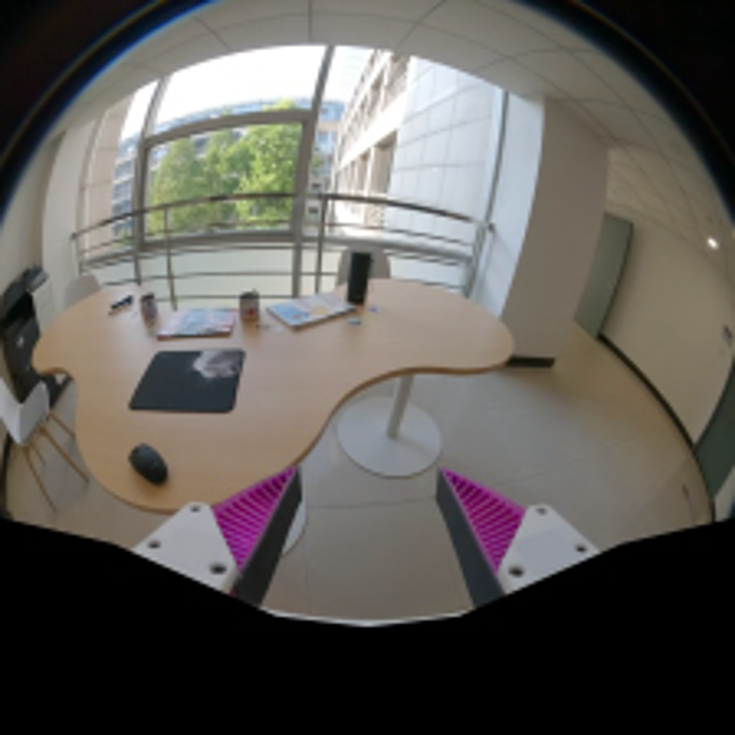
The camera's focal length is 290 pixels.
**Question:** the dark mouse mat seen at (x=188, y=382) vs the mug seen at (x=251, y=306), which is further away
**Answer:** The mug

**Question:** How much farther off is the spot at pixel (x=401, y=267) than the spot at pixel (x=382, y=405) (metres)? Round it.
**Answer:** 0.7 m

**Question:** need distance the light wooden desk seen at (x=313, y=356) to the spot at pixel (x=283, y=424)
I need it in metres. Round it.
**Answer:** 0.3 m

**Question:** Work out how far the light wooden desk seen at (x=313, y=356) is from the camera's viewpoint. I need it in metres. Round it.
**Answer:** 0.8 m

**Question:** Under 2.8 m from the camera, the spot at pixel (x=241, y=290)? True or false?
**Answer:** True

**Question:** Is the spot at pixel (x=411, y=392) at less than 3 m from the camera? True or false?
**Answer:** True

**Question:** does the spot at pixel (x=283, y=424) exceed 0.3 m in distance from the camera
True or false?
**Answer:** True

**Question:** Between the spot at pixel (x=421, y=369) and the spot at pixel (x=165, y=293), which is nearer the lens?
**Answer:** The spot at pixel (x=421, y=369)

